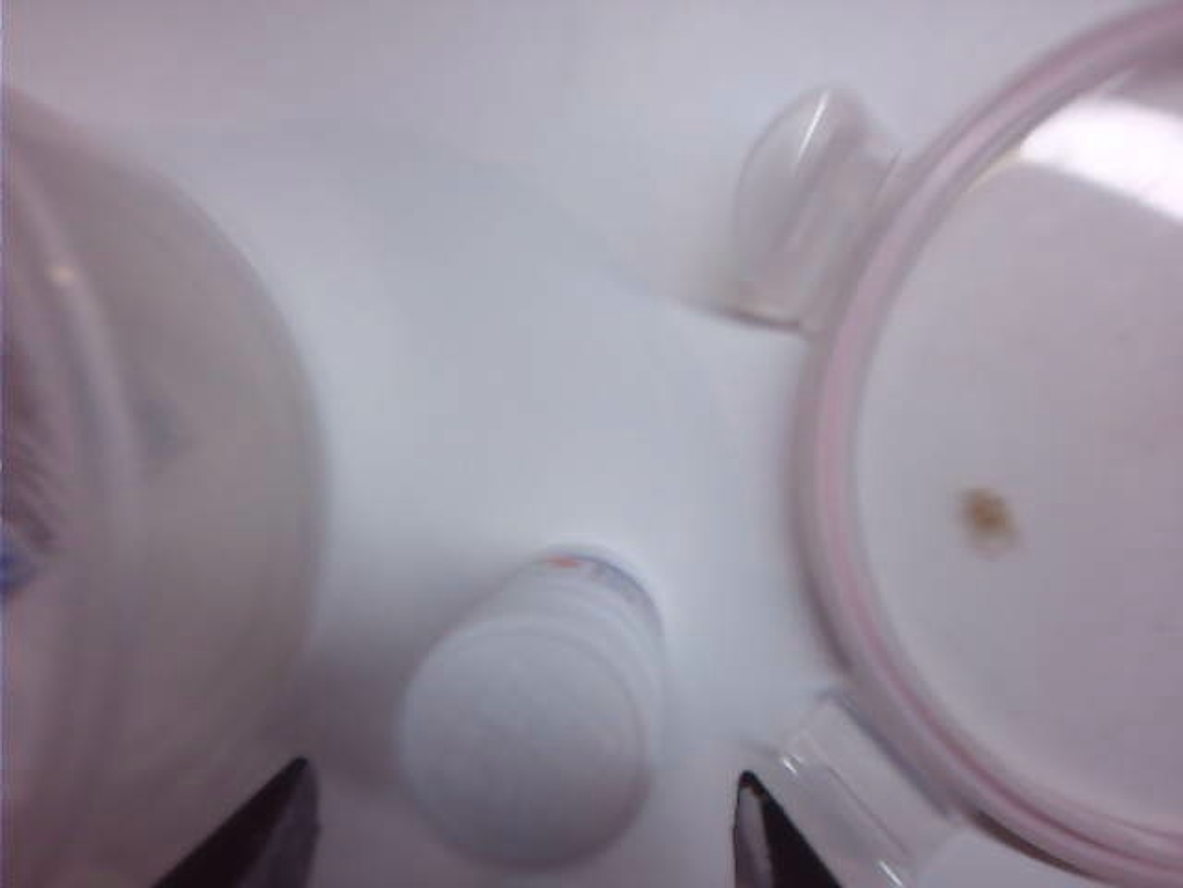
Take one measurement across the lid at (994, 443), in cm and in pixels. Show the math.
Real span ≈ 13.2 cm
Opposite edges: (994, 102), (994, 818)
Span in pixels = 818 - 102 = 716 px
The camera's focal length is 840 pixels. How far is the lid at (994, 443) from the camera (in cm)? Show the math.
Distance from the camera = focal length × real span / span in pixels = 840 × 13.2 / 716 = 15.5 cm
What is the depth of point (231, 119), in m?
0.17
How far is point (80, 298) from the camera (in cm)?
17.2
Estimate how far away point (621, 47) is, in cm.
15.7
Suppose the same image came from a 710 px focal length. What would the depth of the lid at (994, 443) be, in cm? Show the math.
Distance from the camera = focal length × real span / span in pixels = 710 × 13.2 / 716 = 13.1 cm
